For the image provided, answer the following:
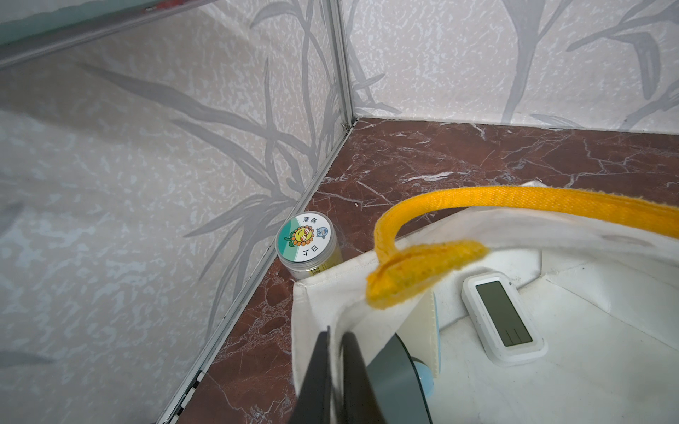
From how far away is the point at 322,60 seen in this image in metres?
0.548

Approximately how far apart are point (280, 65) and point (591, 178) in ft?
1.861

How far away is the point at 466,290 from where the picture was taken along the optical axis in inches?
11.50

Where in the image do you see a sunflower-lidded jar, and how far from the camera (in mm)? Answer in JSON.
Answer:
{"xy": [304, 239], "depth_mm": 317}

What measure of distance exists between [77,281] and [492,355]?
1.421ft

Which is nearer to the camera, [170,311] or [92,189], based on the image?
[92,189]

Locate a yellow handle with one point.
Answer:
(478, 200)

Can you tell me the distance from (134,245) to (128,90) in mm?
159

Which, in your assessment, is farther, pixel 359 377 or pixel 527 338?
pixel 527 338

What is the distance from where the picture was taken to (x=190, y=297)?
35.4 centimetres

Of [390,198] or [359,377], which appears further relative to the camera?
[390,198]

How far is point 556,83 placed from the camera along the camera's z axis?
472mm

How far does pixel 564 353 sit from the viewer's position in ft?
0.797

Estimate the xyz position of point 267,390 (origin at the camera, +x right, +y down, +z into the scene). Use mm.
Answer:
(-86, 207, 292)

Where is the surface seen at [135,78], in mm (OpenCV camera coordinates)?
(-215, -132, 252)

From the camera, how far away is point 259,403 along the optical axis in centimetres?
28.5

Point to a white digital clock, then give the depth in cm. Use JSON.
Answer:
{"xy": [501, 319], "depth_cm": 26.5}

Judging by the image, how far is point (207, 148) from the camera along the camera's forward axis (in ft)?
1.113

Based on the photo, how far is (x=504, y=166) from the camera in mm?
450

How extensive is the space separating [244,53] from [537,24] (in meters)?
0.515
